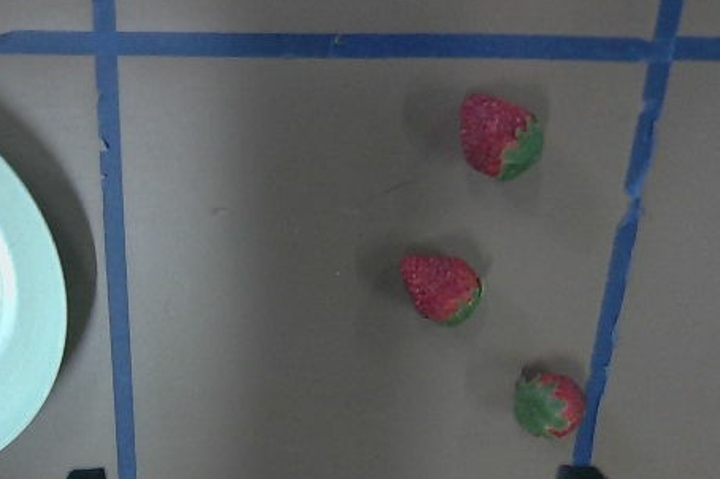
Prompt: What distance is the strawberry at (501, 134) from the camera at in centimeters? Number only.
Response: 30.0

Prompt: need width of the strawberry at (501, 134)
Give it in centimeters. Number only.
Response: 3.3

